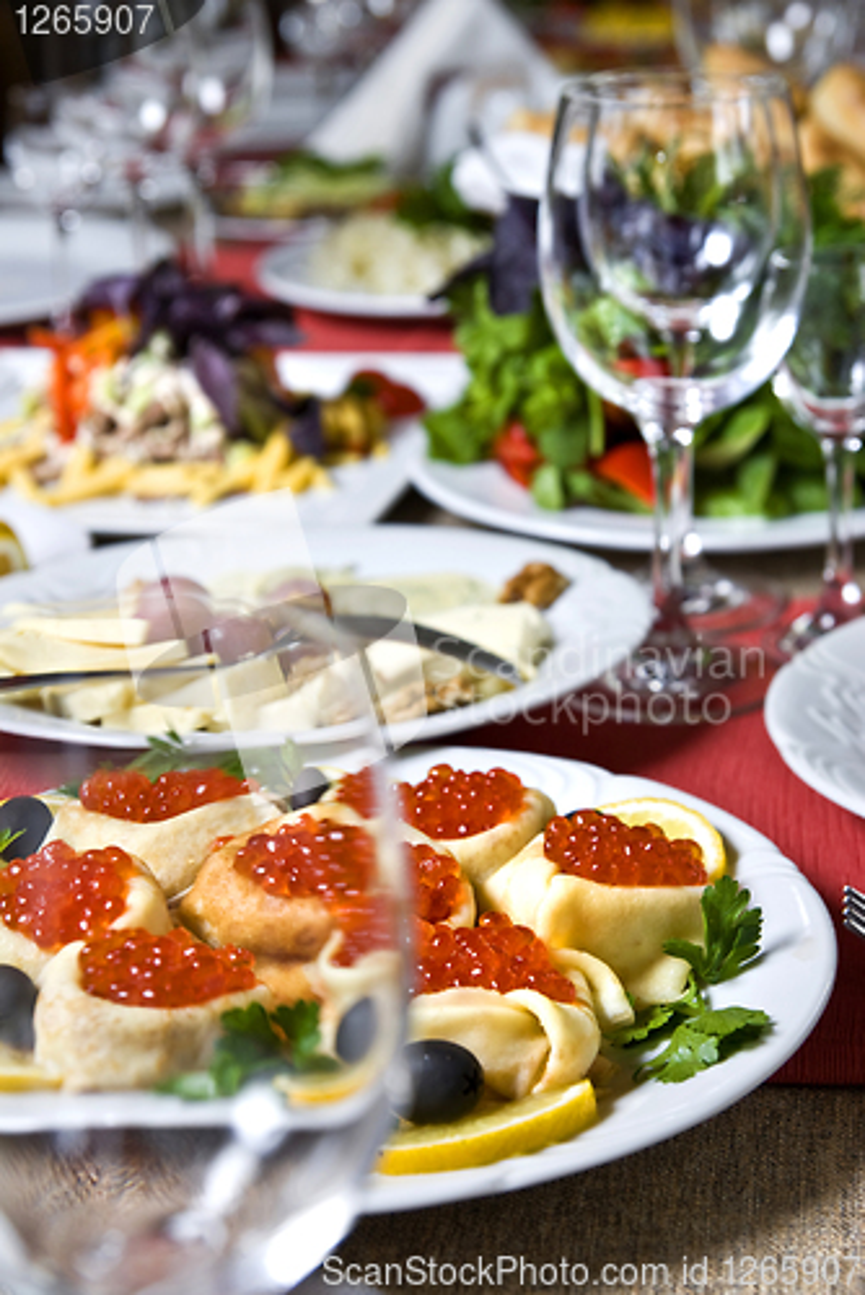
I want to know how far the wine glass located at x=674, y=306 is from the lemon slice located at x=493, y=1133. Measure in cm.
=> 39.8 centimeters.
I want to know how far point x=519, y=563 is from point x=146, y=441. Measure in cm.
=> 28.3 centimeters.
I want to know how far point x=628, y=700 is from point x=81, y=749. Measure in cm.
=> 33.9 centimeters.
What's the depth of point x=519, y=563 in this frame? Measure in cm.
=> 88.0 centimeters.
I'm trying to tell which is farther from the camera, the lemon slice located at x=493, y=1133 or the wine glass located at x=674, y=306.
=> The wine glass.
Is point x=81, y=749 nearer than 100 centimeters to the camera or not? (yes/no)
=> Yes.
